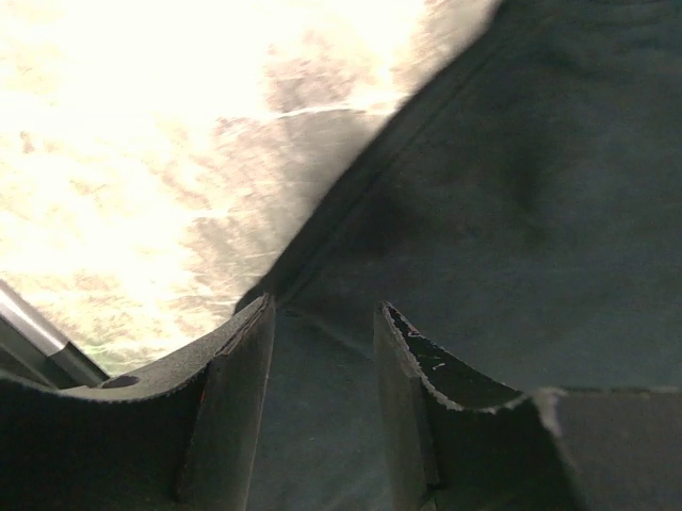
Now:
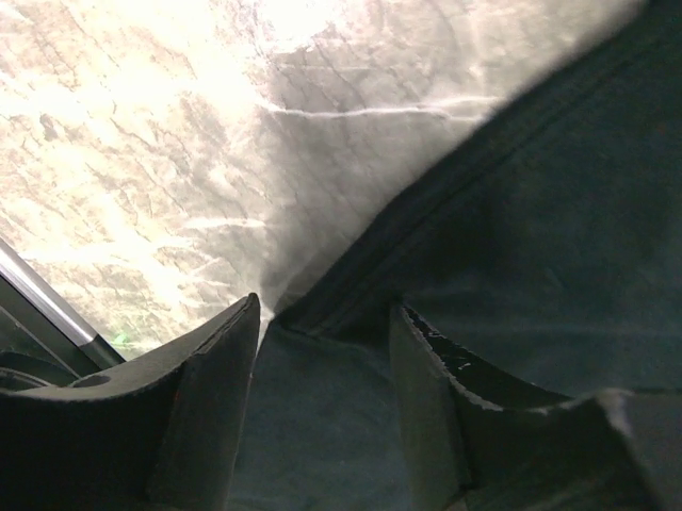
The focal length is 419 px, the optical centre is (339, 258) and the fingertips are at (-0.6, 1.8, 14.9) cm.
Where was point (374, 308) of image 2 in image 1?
[325, 282]
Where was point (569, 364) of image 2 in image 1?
[487, 310]
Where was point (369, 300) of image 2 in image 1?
[321, 275]
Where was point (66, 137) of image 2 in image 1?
[44, 149]
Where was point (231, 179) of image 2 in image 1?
[196, 176]
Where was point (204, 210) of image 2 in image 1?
[172, 206]
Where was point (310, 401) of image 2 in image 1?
[278, 378]
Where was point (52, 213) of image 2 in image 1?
[27, 222]
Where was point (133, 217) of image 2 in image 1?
[106, 219]
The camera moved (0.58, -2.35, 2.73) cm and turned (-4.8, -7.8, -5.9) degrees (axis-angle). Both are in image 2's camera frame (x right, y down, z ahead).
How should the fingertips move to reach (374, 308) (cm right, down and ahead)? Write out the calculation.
Same point in image 1: (325, 282)
Lens distortion: small
With the camera's turn undone = (325, 282) rotated by (4.8, 7.8, 5.9) degrees = (382, 248)
Disparity in y = 248 - 308 = -60 px
Pixels from centre = 248 - 258 = -10 px
Depth = (focal length * move down - pixels from centre * move ahead) / disparity = (419 * (-2.35) - (-10) * 2.73) / (-60) = (-984.65 - (-27.3)) / (-60) = -957.35 / (-60) = 16.0 cm
Right of the camera = (x - centre x) * depth / focal length = (374 - 339) * 16.0 / 419 = 1.3 cm
Down from the camera = (y - centre y) * depth / focal length = (308 - 258) * 16.0 / 419 = 1.9 cm
Offset = (right, down, depth) - fingertips = (1.3, 1.9, 16.0) - (-0.6, 1.8, 14.9) = (1.9, 0.1, 1.1) cm
Is that point where the fingertips would close? maybe
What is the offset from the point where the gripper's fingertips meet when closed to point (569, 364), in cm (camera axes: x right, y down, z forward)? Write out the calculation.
Same point in image 1: (487, 310)
Lens distortion: small
With the camera's turn undone = (487, 310) rotated by (4.8, 7.8, 5.9) degrees = (548, 295)
Disparity in y = 295 - 364 = -69 px
Pixels from centre = 295 - 258 = 37 px
Depth = (focal length * move down - pixels from centre * move ahead) / disparity = (419 * (-2.35) - 37 * 2.73) / (-69) = (-984.65 - 101.01) / (-69) = -1085.66 / (-69) = 15.7 cm
Right of the camera: about 8.7 cm
Down from the camera: about 4.1 cm
Offset = (right, down, depth) - fingertips = (8.7, 4.1, 15.7) - (-0.6, 1.8, 14.9) = (9.3, 2.3, 0.8) cm
Is that point where the fingertips would close? no
